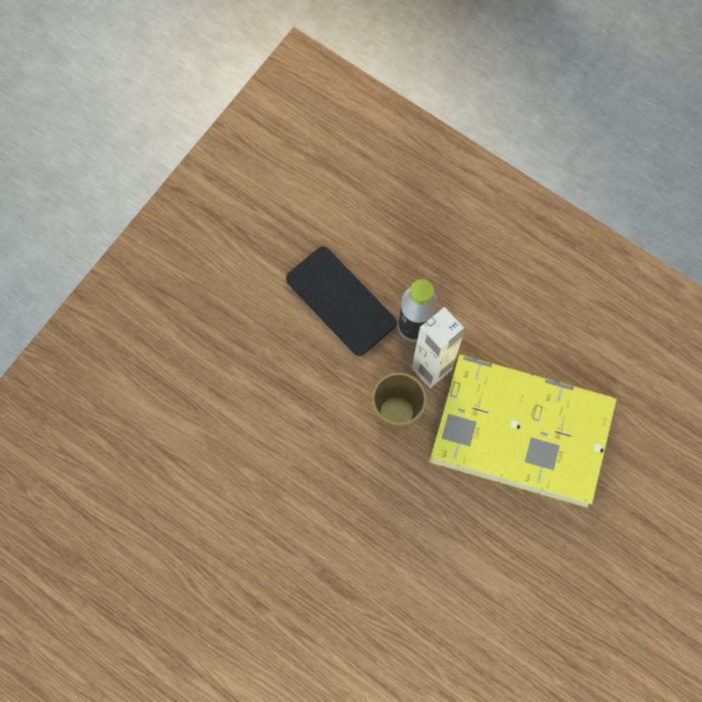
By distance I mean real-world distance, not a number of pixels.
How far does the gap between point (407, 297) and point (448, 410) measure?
0.556 feet

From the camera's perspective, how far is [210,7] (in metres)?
2.831

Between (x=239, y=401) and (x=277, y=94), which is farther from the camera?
(x=277, y=94)

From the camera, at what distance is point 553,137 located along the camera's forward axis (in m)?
2.743

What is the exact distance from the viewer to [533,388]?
65.00 inches

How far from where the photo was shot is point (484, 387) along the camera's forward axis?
1.651m

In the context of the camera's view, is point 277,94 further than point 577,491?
Yes

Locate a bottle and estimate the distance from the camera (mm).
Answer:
(416, 309), 1584 mm

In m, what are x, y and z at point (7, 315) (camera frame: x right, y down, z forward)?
(-0.736, -0.076, 2.602)

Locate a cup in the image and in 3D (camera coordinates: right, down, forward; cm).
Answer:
[399, 400], at (6.6, 6.8, 166.9)

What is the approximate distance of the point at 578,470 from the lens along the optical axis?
5.309 feet

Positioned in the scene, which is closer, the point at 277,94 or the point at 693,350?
the point at 693,350

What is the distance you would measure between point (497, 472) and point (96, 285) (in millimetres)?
619

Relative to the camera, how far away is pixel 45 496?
162.8cm

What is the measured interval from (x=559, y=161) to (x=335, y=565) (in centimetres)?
141.3

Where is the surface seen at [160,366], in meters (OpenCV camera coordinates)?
(-0.264, 0.022, 1.683)

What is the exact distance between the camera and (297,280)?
5.624ft

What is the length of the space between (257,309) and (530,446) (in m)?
0.423

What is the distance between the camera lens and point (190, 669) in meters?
1.564
